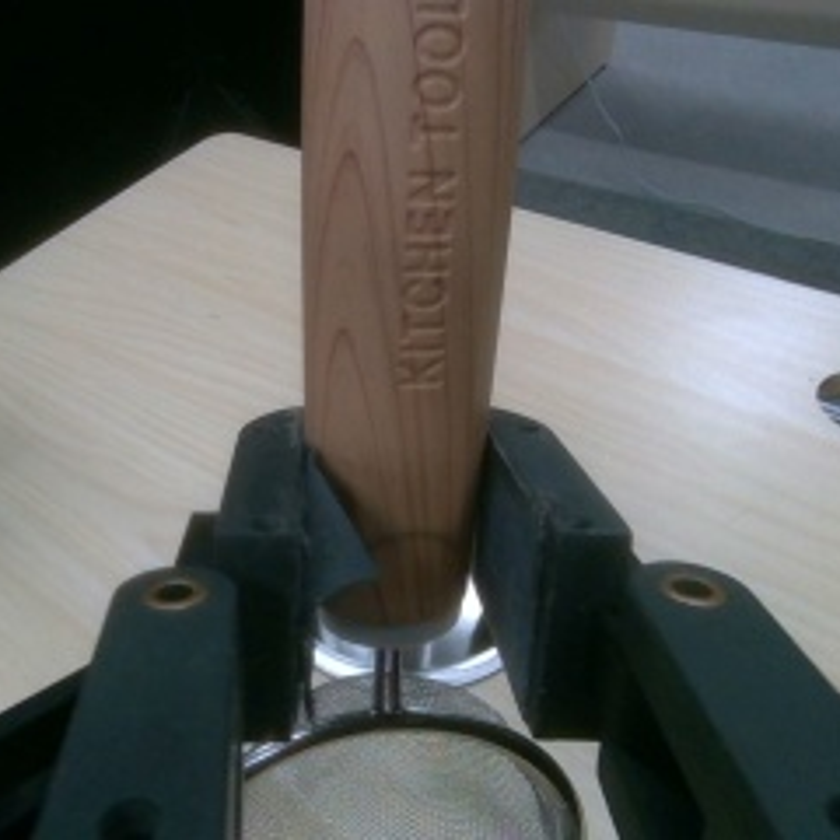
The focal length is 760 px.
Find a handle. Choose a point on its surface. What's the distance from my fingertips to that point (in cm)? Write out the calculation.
Where the fingertips would meet: pixel (377, 463), depth ≈ 11.2 cm
Handle: pixel (411, 264), depth ≈ 8.1 cm
Forward = object depth - fingertip depth = 8.1 - 11.2 = -3.1 cm
Right of the fingertips ≈ 0.1 cm
Down from the fingertips ≈ -2.3 cm
Total distance = sqrt(forward^2 + right^2 + down^2) = sqrt((-3.1)^2 + 0.1^2 + (-2.3)^2) = 3.9 cm
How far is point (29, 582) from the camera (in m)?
0.383
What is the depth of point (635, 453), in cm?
38.8
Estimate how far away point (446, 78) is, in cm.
7.4
